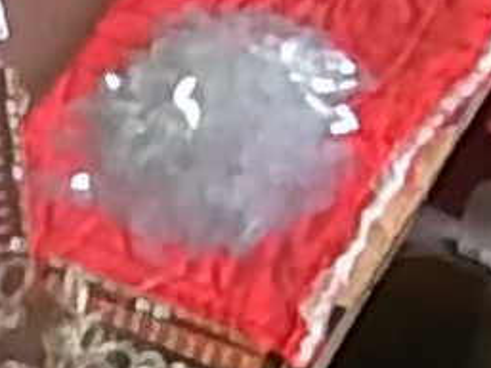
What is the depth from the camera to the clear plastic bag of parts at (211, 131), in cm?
88.5
